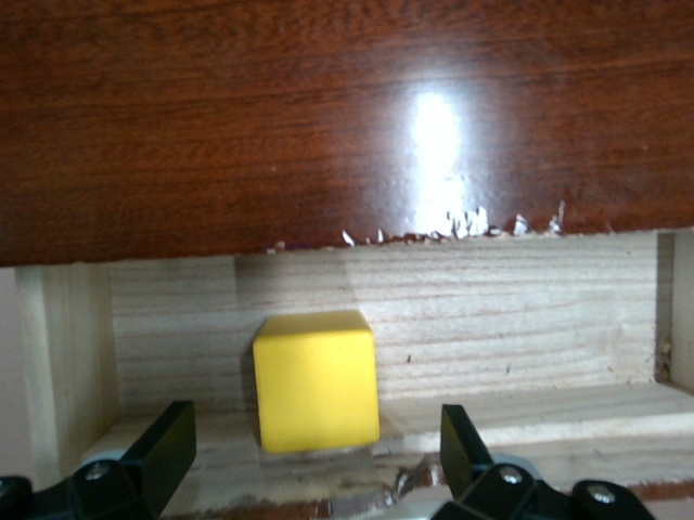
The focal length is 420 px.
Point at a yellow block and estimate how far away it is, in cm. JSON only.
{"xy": [315, 360], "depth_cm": 17.2}
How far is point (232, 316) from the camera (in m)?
0.214
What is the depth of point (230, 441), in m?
0.190
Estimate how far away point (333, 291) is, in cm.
21.7
